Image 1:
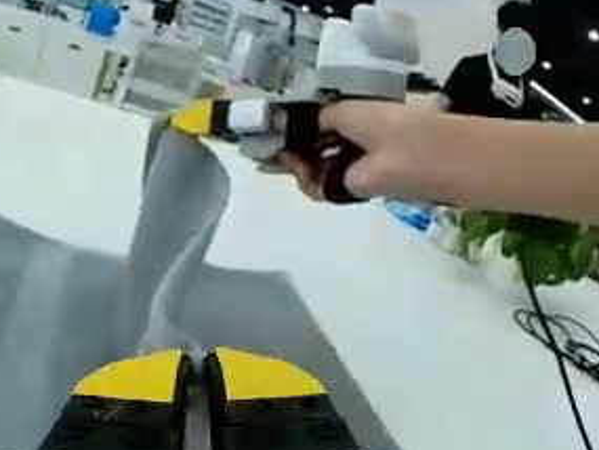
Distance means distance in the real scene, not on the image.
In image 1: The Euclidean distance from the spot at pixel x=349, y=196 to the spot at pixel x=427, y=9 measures 380.6 cm.
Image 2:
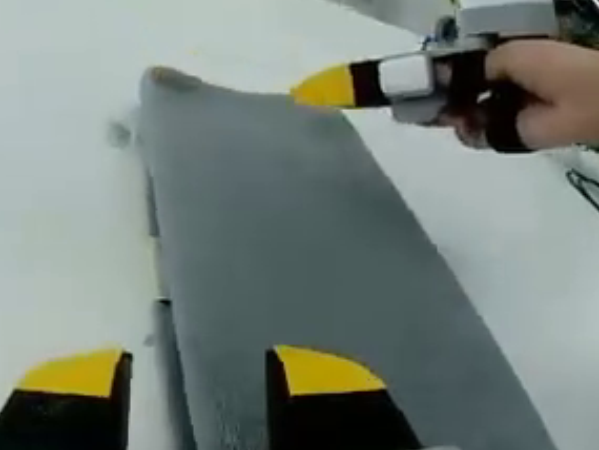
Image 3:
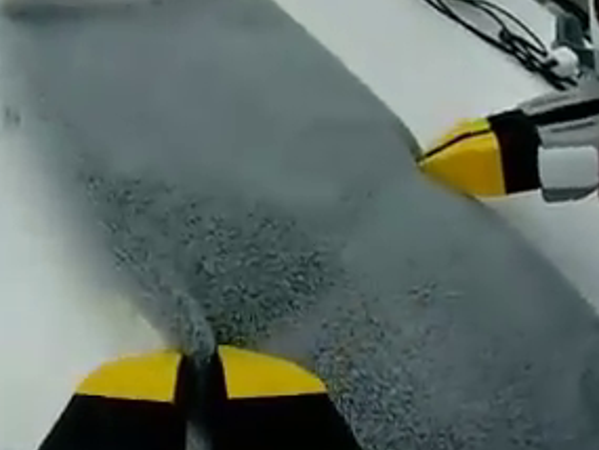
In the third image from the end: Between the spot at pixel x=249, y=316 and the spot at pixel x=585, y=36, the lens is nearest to the spot at pixel x=249, y=316.
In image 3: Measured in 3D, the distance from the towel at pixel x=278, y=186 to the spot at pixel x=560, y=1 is 712.5 cm.
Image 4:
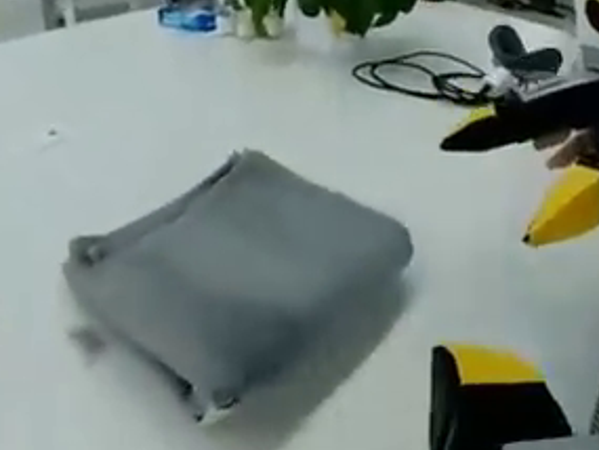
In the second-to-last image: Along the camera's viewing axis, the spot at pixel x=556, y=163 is 18.0 cm out.
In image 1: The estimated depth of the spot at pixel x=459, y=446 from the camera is 38.6 cm.
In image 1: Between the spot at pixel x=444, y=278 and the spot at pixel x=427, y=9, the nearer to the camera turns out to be the spot at pixel x=444, y=278.
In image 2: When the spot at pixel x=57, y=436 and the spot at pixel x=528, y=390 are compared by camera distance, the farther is the spot at pixel x=528, y=390.
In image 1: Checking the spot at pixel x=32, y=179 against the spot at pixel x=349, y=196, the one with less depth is the spot at pixel x=349, y=196.
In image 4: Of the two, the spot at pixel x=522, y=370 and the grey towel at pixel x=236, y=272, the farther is the grey towel at pixel x=236, y=272.
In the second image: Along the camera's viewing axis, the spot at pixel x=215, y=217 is 23.1 cm out.
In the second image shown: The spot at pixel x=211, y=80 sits 39.3 cm from the camera.
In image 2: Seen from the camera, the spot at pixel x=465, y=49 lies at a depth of 24.3 cm.
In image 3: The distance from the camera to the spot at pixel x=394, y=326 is 14.6 cm.
